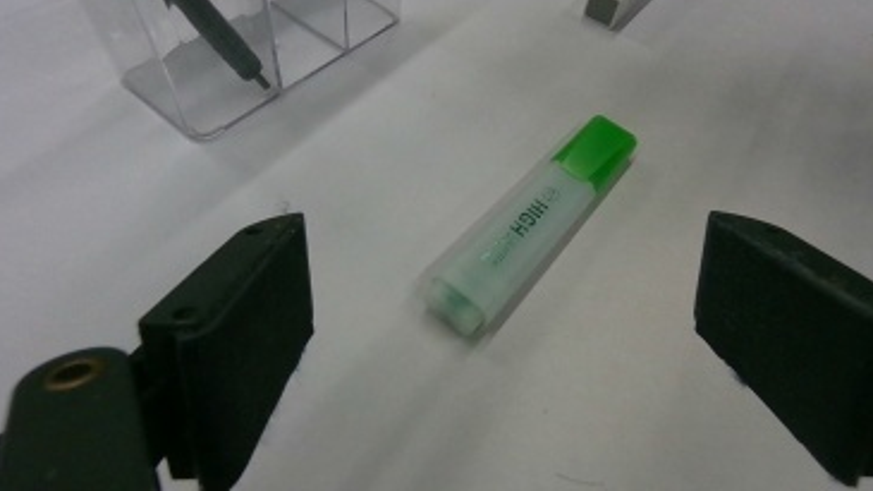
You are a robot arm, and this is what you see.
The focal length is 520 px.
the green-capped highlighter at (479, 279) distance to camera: 0.176 m
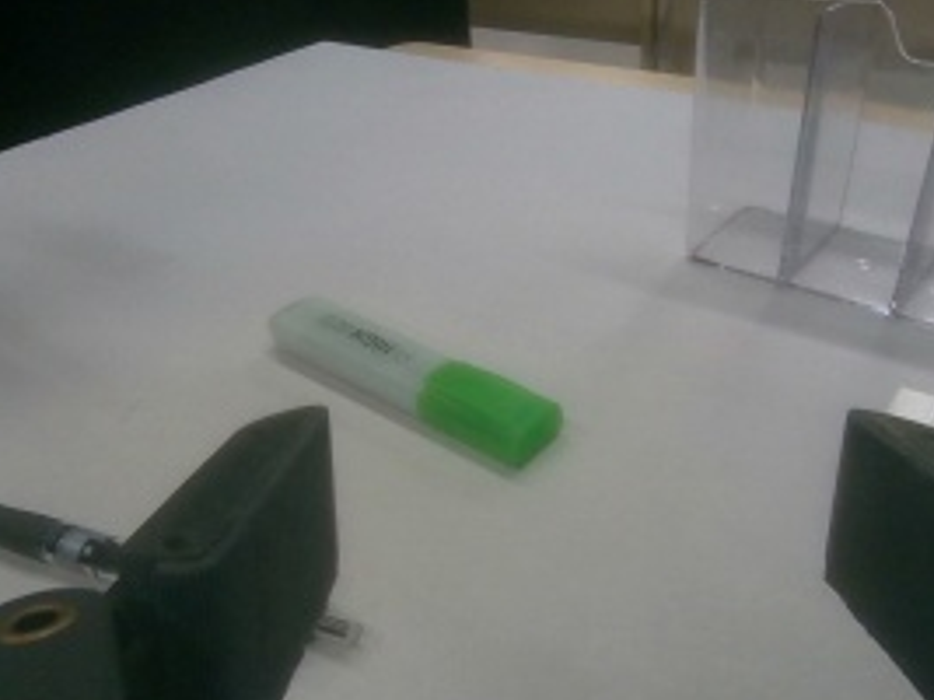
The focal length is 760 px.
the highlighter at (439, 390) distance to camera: 0.236 m
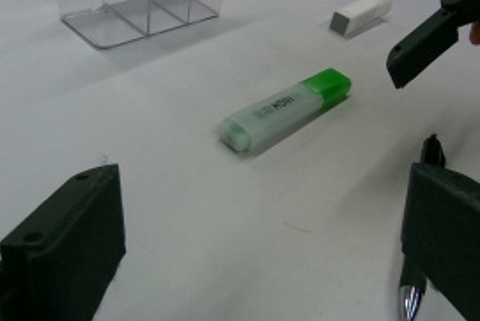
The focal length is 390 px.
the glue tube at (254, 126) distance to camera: 0.226 m
